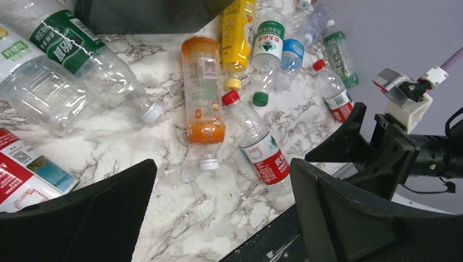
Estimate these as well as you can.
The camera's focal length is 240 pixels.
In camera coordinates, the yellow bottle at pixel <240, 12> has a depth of 17.9 inches.
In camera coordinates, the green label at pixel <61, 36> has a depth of 10.5 inches.
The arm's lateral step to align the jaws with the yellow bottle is 0.9 inches right.
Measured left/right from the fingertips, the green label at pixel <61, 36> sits 7.3 inches left.
